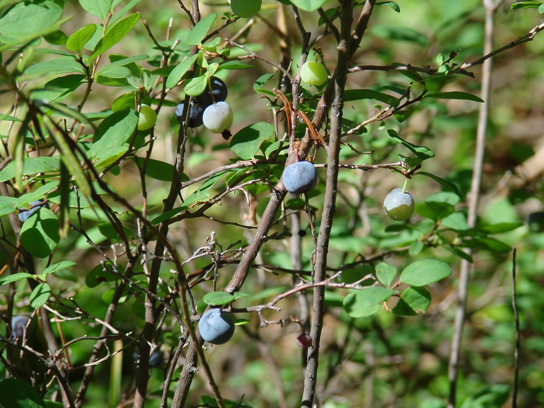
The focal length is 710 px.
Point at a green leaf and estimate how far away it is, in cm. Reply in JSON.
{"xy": [56, 67], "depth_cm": 17.7}
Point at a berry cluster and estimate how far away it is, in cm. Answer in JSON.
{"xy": [209, 109], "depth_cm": 18.7}
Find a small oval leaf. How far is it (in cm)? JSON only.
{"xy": [425, 272], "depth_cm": 18.7}
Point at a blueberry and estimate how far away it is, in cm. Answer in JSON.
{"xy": [216, 327], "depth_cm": 16.7}
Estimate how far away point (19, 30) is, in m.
0.17
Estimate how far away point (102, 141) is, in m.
0.18
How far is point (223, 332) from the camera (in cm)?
16.7
